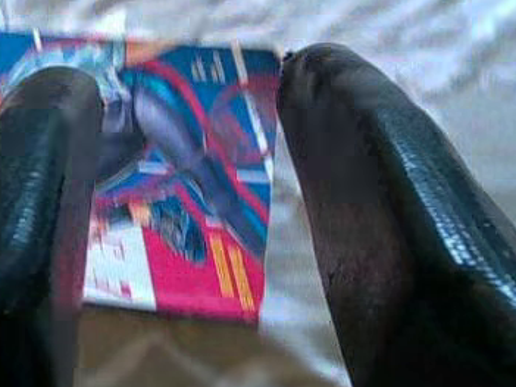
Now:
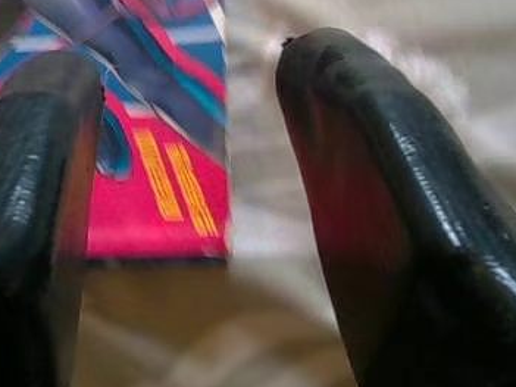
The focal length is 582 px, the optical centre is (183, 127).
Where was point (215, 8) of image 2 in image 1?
[268, 159]
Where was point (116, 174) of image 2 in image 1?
[196, 263]
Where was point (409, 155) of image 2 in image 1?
on the gripper
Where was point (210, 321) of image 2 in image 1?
[243, 360]
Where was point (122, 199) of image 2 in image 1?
[198, 278]
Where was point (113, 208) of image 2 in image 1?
[192, 283]
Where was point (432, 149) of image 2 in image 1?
on the gripper
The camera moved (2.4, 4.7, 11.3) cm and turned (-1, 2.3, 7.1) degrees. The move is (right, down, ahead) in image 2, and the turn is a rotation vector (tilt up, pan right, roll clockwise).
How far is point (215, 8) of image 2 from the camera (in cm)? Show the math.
In image 1: (268, 159)
Lens distortion: small
With the camera's turn undone = (268, 159) rotated by (1, -2.3, -7.1) degrees = (247, 139)
Disparity in y = 139 − 8 = 131 px
Pixels from centre = 139 − 127 = 12 px
Depth = (focal length × move down − pixels from centre × move ahead) / disparity = (582 × 4.7 − 12 × 11.3) / 131 = (2735.4 − 135.6) / 131 = 2599.8 / 131 = 19.8 cm
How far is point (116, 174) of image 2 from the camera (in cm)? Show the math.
In image 1: (196, 263)
Lens distortion: small
With the camera's turn undone = (196, 263) rotated by (1, -2.3, -7.1) degrees = (189, 251)
Disparity in y = 251 − 174 = 77 px
Pixels from centre = 251 − 127 = 124 px
Depth = (focal length × move down − pixels from centre × move ahead) / disparity = (582 × 4.7 − 124 × 11.3) / 77 = (2735.4 − 1401.2) / 77 = 1334.2 / 77 = 17.3 cm
